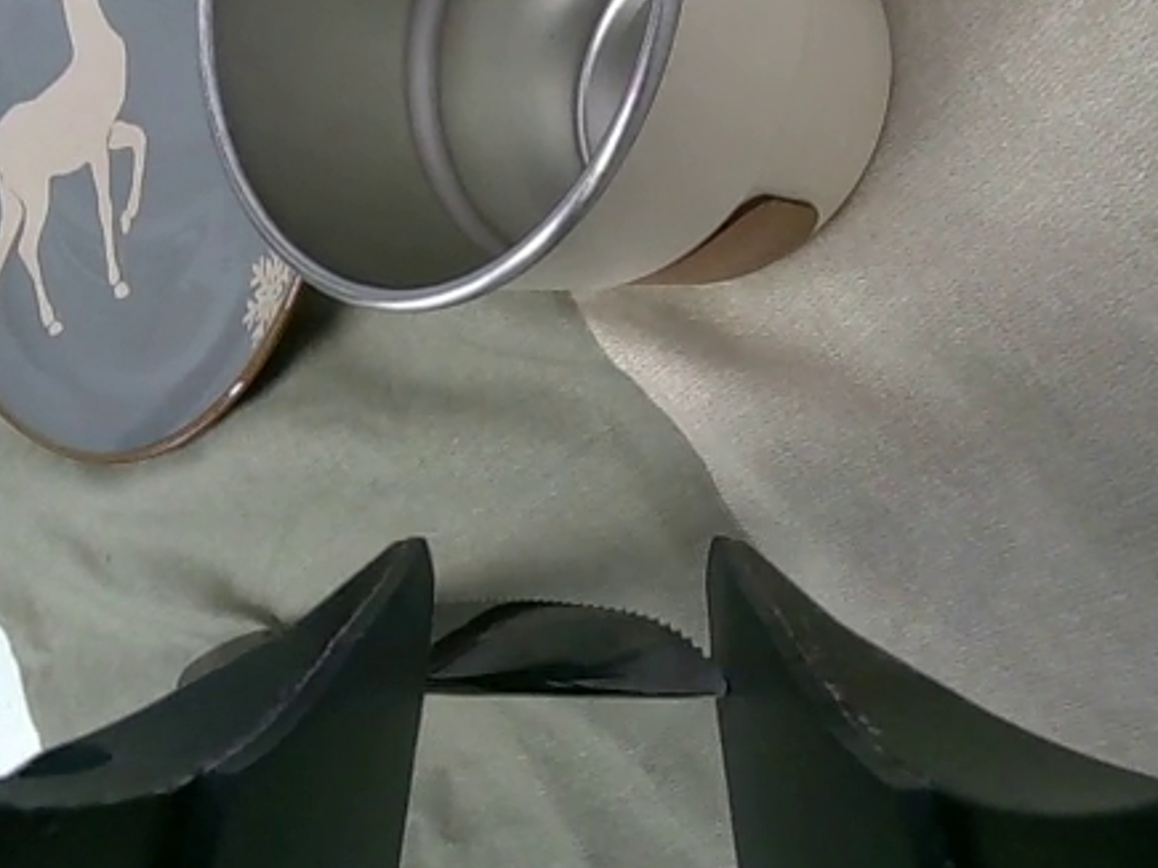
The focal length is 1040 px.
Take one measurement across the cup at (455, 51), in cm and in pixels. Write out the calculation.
Actual span ~ 10.2 cm
Edge pixels: (200, 51), (887, 51)
Span in pixels = 887 - 200 = 687 px
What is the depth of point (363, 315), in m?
0.236
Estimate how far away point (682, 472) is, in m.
0.194
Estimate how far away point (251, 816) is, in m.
0.071
